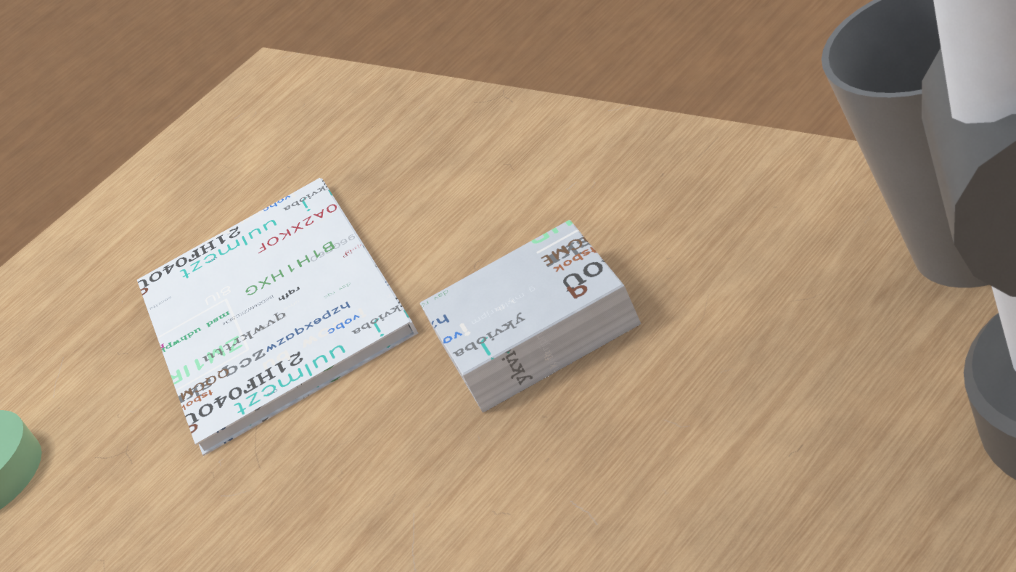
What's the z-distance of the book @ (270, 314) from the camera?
~35.7 inches

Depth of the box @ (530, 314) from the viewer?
~31.0 inches

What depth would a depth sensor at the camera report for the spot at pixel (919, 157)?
~26.6 inches

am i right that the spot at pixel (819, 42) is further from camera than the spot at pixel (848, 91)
yes

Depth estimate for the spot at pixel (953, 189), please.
~21.4 inches

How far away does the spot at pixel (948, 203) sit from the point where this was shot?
~21.8 inches

